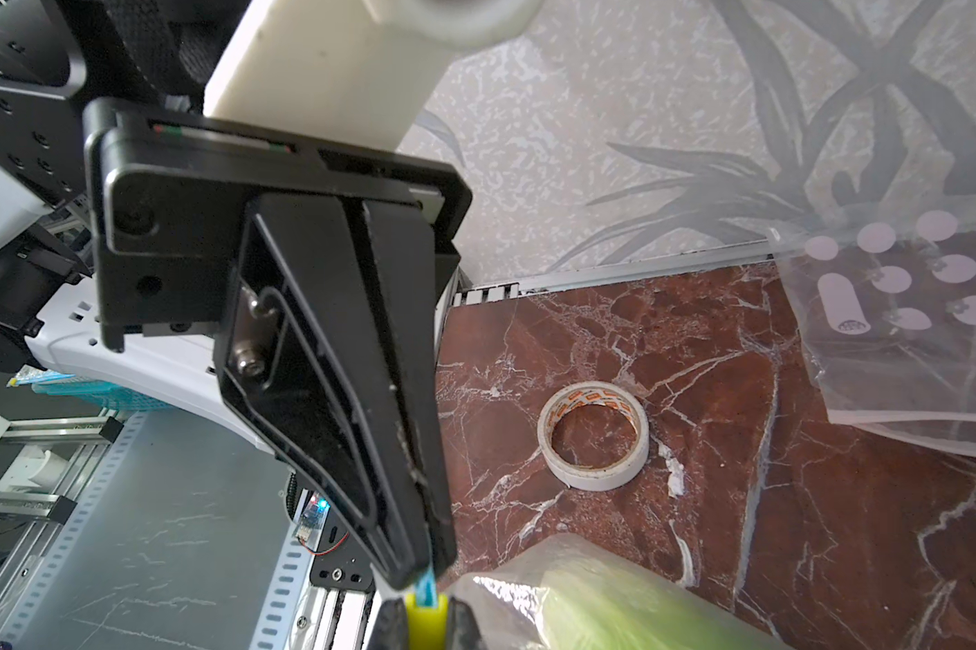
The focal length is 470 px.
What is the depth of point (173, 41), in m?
0.143
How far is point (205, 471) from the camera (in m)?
0.595
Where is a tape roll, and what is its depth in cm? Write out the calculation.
Pixel: (599, 480)
Endpoints: (592, 381), (592, 491)
Span in pixels = 491 − 381 = 110 px
Real span ≈ 9.7 cm
Distance = focal length × real span ÷ span in pixels = 470 × 9.7 ÷ 110 = 41.4 cm
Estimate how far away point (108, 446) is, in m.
0.707
